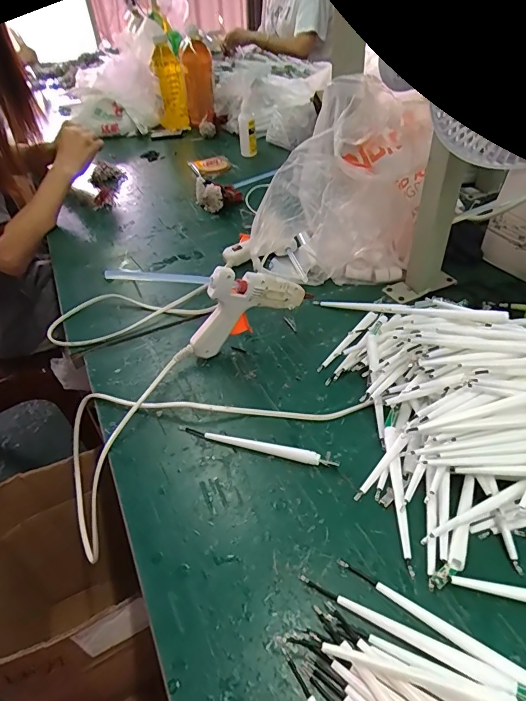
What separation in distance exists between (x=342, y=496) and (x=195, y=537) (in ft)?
0.422

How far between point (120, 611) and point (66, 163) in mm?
699

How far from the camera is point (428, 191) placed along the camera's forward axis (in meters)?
0.484

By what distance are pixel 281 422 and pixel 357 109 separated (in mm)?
364

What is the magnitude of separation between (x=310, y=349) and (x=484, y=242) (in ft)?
1.010

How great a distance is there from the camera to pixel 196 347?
485 mm

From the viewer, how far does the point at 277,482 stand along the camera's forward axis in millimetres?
381

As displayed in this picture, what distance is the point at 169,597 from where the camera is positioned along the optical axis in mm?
314

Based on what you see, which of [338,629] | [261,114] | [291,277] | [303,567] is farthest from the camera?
[261,114]

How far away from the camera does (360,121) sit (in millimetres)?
484

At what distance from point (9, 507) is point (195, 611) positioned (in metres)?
0.475

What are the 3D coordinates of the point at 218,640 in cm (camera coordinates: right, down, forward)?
(-3.1, 20.0, 29.4)

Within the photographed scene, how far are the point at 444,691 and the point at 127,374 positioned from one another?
1.308 feet

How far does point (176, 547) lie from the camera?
343 mm

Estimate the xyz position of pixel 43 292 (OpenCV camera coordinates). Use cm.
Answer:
(-50.8, -13.4, 98.0)

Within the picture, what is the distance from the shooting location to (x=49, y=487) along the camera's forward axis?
66.5cm

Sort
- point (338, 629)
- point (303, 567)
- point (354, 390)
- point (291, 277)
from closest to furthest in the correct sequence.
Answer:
point (338, 629) < point (303, 567) < point (354, 390) < point (291, 277)

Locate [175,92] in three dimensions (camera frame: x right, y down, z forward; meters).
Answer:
(-0.217, -0.640, 1.055)

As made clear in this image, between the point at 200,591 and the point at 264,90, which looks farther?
the point at 264,90

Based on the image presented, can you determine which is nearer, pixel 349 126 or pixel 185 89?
pixel 349 126

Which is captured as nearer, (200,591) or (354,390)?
(200,591)

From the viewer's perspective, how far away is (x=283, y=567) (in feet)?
1.077

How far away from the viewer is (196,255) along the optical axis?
664 mm
